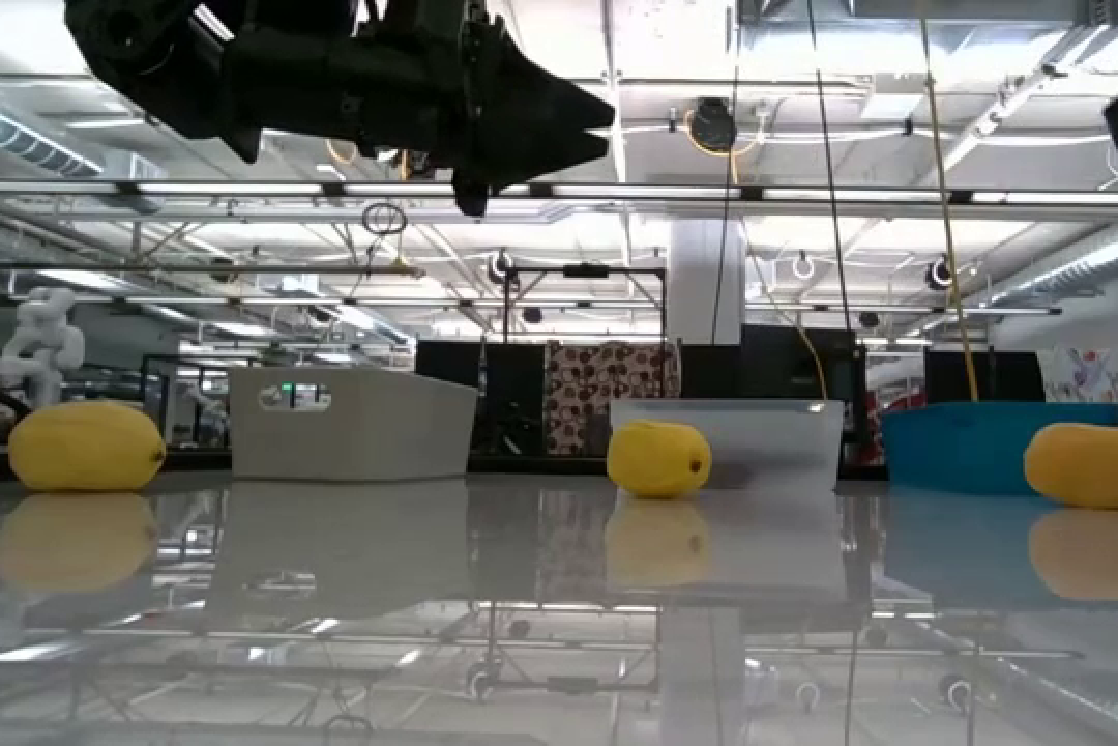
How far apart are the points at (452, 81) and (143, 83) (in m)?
0.179
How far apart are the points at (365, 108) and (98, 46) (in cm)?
13.4
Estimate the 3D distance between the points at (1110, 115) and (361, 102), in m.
0.339
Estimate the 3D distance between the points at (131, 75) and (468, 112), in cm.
17.5
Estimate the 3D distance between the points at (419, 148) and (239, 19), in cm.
12.1
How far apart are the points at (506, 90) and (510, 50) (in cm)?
2.0
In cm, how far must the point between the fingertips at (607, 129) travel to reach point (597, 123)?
2.1
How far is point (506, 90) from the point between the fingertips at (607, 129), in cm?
6.6
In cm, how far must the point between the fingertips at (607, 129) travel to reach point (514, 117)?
6.8
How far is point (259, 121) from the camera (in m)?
0.379
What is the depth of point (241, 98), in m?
0.365
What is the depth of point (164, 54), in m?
0.358
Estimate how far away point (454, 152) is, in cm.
44.8
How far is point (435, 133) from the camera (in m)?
0.373
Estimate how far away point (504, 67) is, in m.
0.367
